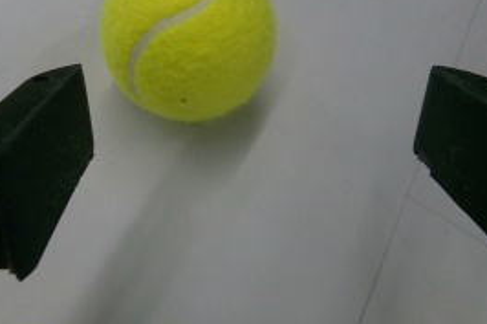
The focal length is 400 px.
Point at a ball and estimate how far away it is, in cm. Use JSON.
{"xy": [189, 30], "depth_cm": 12.4}
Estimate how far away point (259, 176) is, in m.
0.166
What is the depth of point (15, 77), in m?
0.171
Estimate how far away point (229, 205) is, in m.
0.158
